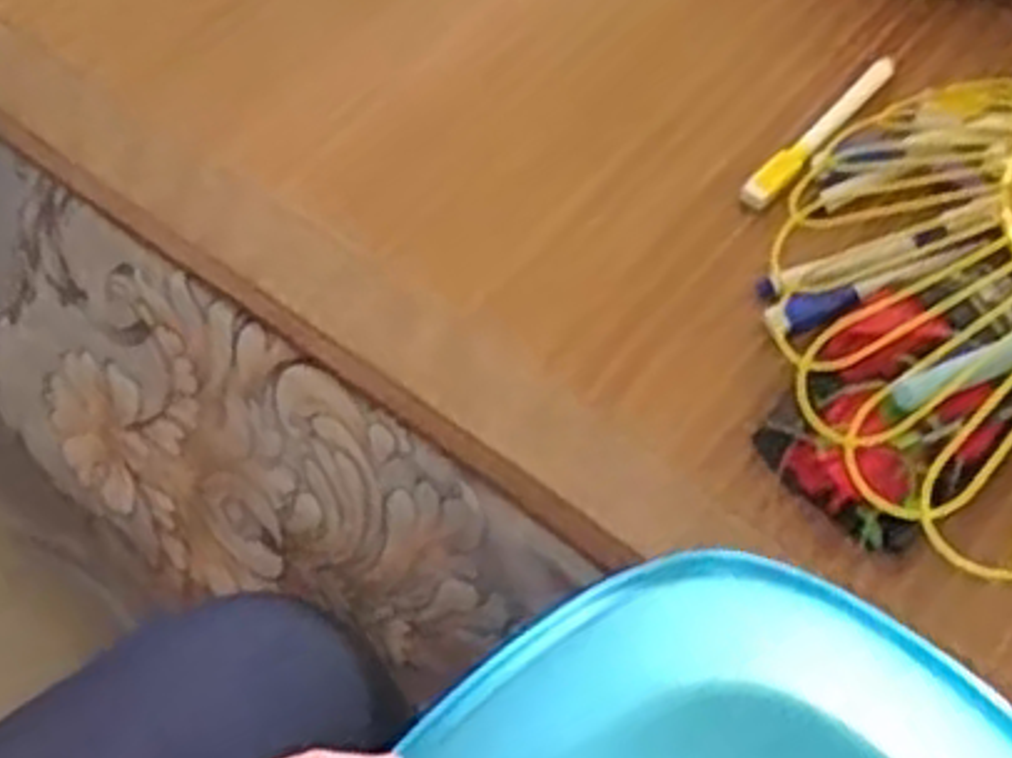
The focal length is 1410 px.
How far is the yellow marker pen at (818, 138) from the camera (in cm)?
66.3
